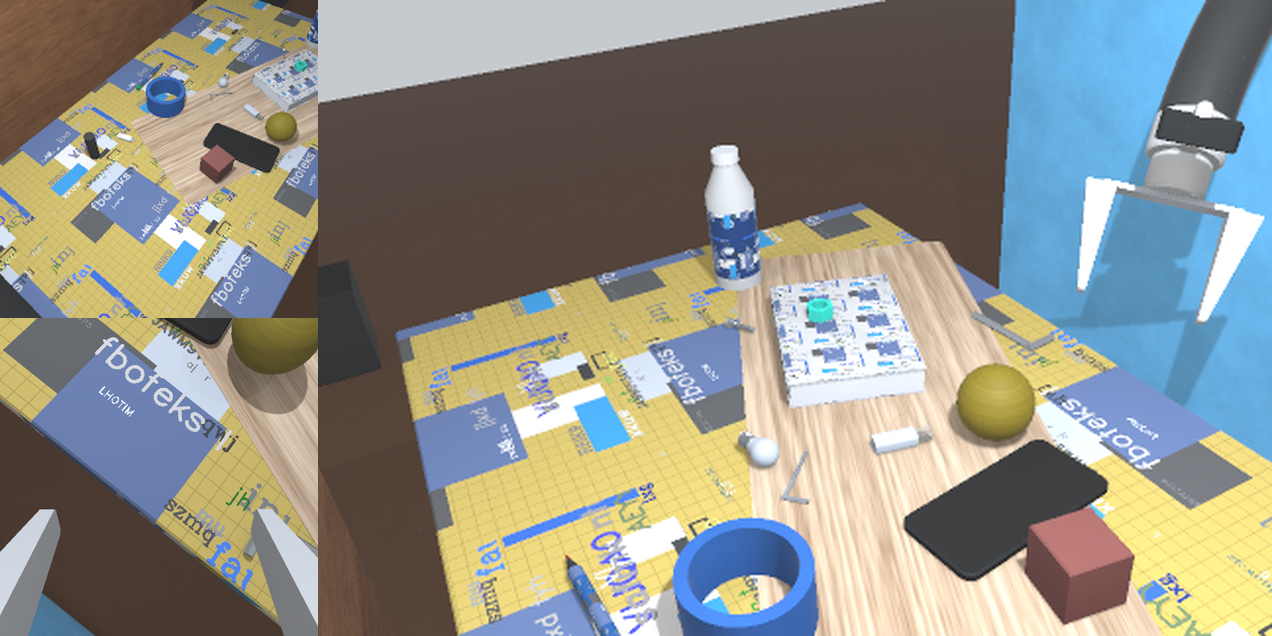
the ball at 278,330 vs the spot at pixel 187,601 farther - The spot at pixel 187,601
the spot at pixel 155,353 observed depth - 244 mm
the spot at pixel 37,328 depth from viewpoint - 232 mm
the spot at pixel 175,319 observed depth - 243 mm
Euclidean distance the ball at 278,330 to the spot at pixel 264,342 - 11 mm
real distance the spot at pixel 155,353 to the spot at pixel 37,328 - 95 mm
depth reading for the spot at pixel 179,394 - 241 mm
